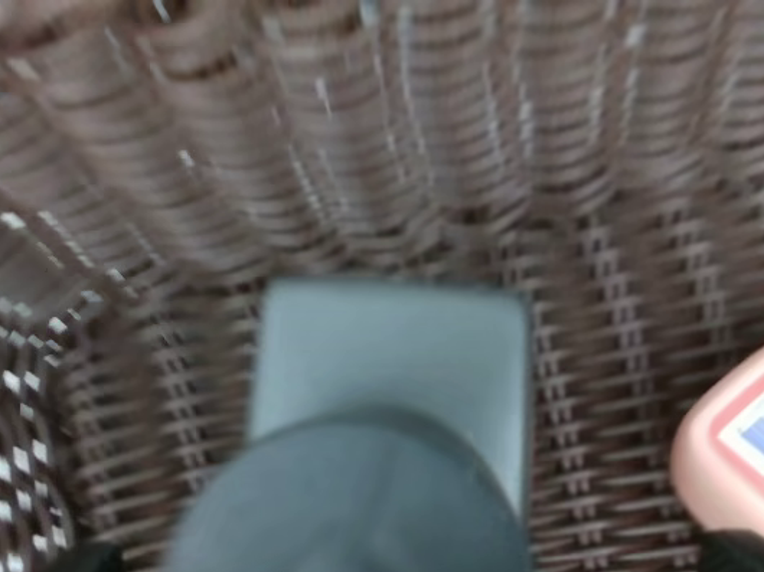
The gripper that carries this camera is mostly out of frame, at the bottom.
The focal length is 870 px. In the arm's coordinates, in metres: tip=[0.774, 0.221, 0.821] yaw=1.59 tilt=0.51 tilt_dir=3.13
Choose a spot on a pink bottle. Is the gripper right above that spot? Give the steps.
Pink bottle: pixel (757, 453)
Spot straight below the gripper: (412, 564)
Gap right in the picture: about 0.065 m
Gap up in the picture: about 0.015 m
Picture right, in the arm's axes = (cos(yaw), sin(yaw)) = (cos(1.59), sin(1.59)) = (-0.019, 1.000)
Picture up, in the arm's axes = (-sin(yaw), cos(yaw)) = (-1.000, -0.019)
Move = gap right * picture right + gap up * picture up = 0.065 * (-0.019, 1.000) + 0.015 * (-1.000, -0.019) = (-0.016, 0.065) m
Target = tip + move = (0.774, 0.221) + (-0.016, 0.065) = (0.758, 0.286) m
Distance to move = sqrt((-0.016)^2 + 0.065^2) = 0.067 m
Lined up (within 0.02 m)? 0.067 >= 0.02, so no
